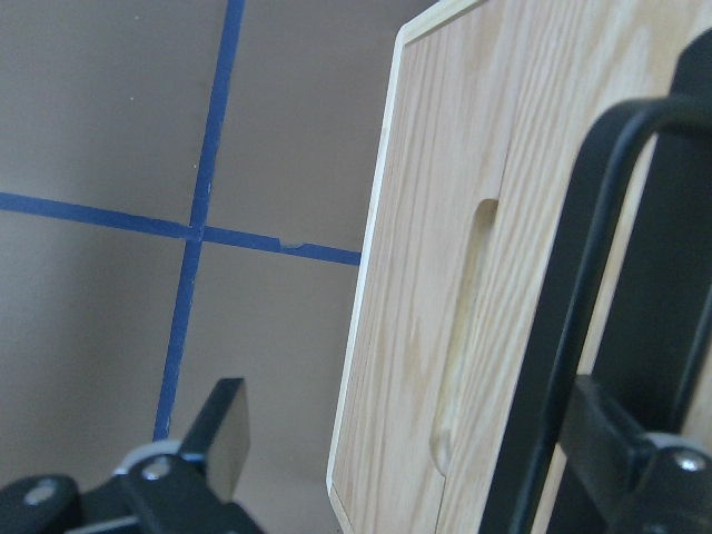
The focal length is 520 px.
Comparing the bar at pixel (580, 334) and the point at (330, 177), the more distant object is the point at (330, 177).
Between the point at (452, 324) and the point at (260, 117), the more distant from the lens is the point at (260, 117).
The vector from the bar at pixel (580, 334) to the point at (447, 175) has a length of 14.6 centimetres.
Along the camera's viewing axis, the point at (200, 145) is 32.1 centimetres out.
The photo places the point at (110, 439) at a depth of 33.6 centimetres.
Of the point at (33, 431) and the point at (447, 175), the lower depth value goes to the point at (447, 175).
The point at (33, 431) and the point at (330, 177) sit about 24.5 centimetres from each other.
